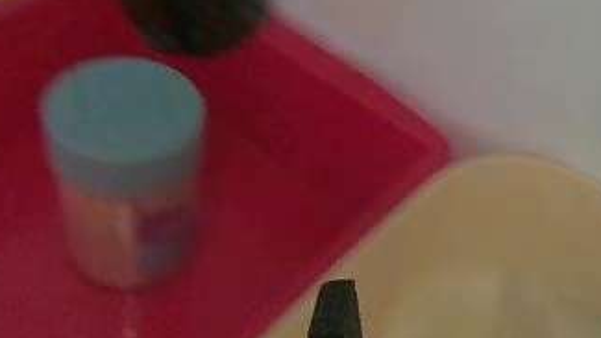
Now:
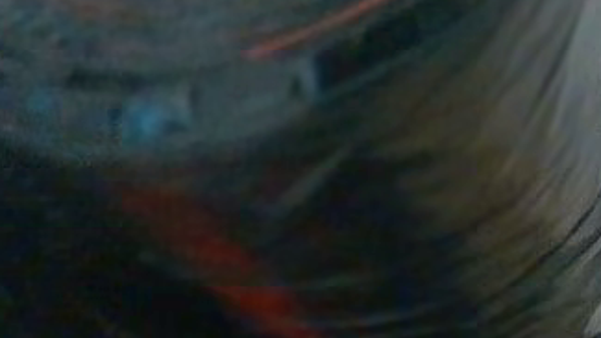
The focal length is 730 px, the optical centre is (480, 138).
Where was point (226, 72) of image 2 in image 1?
out of view
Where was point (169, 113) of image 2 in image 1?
out of view
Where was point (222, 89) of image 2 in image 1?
out of view
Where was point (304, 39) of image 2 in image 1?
out of view
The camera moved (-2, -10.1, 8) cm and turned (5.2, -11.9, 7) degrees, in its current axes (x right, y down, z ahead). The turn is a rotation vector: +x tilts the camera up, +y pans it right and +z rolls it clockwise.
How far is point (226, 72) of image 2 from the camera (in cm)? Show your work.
Same point in image 1: out of view, so can't triangulate
Estimated depth ≈ 6.7 cm
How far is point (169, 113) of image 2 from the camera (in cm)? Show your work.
Same point in image 1: out of view, so can't triangulate
Estimated depth ≈ 6.6 cm
